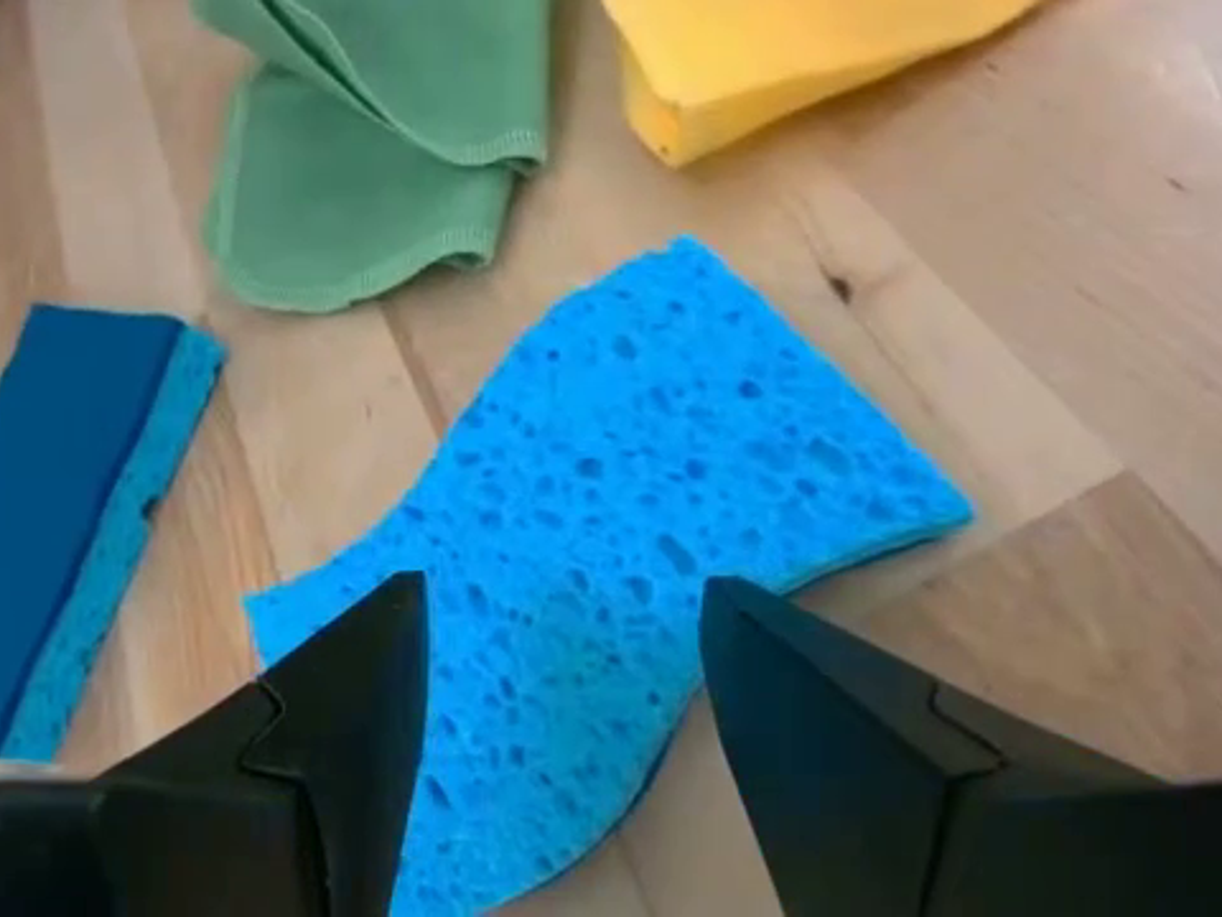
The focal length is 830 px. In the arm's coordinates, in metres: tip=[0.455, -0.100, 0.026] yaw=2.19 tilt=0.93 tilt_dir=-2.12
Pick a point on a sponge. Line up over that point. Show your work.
Sponge: pixel (673, 457)
Spot straight below the gripper: (608, 632)
Offset right in the image ≈ 0.012 m
Offset up in the image ≈ 0.024 m
Image right, in the arm's axes = (cos(yaw), sin(yaw)) = (cos(2.19), sin(2.19)) = (-0.580, 0.814)
Image up, in the arm's axes = (-sin(yaw), cos(yaw)) = (-0.814, -0.580)
Move = offset right · image right + offset up · image up = 0.012 · (-0.580, 0.814) + 0.024 · (-0.814, -0.580) = (-0.026, -0.004) m
Goal = tip + move = (0.455, -0.100) + (-0.026, -0.004) = (0.429, -0.104) m
Distance to move = √((-0.026)² + (-0.004)²) = 0.026 m
Lined up to begin with (within 0.02 m)? 0.026 ≥ 0.02, so no
